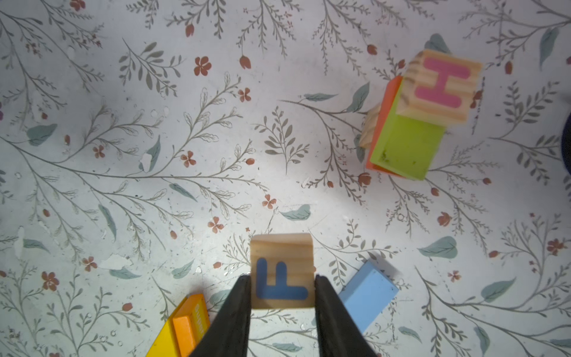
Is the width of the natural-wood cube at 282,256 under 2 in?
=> yes
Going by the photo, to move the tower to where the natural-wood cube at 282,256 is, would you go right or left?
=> left
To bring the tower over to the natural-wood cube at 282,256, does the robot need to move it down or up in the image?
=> down
